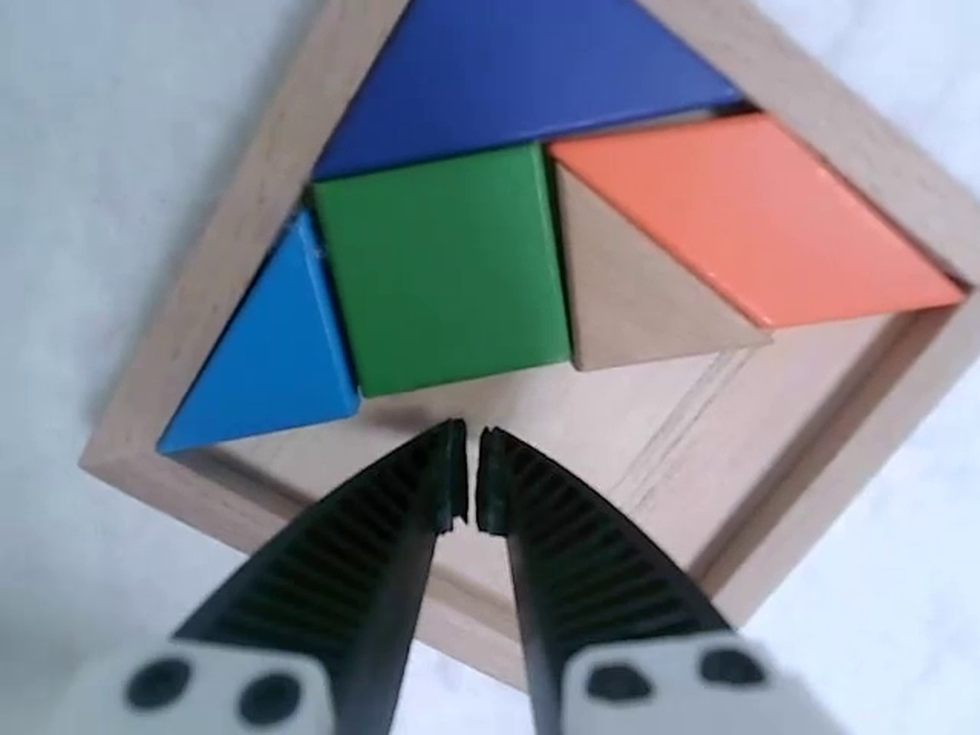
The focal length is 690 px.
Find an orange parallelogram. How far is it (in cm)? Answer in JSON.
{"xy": [751, 215], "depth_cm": 11.5}
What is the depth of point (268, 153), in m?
0.109
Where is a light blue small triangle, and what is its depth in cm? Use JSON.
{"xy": [268, 360], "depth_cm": 11.7}
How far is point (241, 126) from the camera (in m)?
0.113
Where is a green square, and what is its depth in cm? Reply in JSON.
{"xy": [446, 268], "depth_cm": 11.4}
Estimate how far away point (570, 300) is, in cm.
11.8
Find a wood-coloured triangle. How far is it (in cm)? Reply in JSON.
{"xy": [636, 299], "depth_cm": 11.7}
